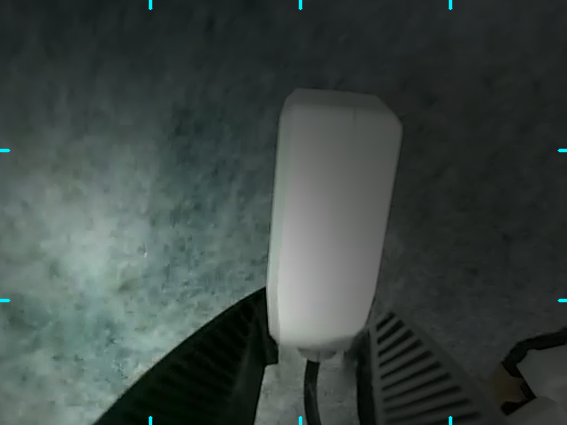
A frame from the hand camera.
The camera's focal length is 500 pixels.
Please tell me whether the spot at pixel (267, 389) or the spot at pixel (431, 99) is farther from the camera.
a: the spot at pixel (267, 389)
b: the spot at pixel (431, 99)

a

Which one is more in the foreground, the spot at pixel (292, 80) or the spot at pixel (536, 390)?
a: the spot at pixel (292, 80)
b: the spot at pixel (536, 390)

a

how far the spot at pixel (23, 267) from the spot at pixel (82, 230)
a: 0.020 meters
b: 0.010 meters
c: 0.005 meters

a

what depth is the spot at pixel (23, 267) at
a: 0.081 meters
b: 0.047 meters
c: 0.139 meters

c

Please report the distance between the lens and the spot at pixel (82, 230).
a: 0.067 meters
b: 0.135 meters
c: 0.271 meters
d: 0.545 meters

b

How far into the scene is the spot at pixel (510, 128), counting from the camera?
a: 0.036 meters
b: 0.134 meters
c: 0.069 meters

b

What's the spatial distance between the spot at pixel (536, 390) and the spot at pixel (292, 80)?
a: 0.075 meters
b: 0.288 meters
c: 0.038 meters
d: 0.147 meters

d

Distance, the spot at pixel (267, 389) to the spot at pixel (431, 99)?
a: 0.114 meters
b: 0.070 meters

a

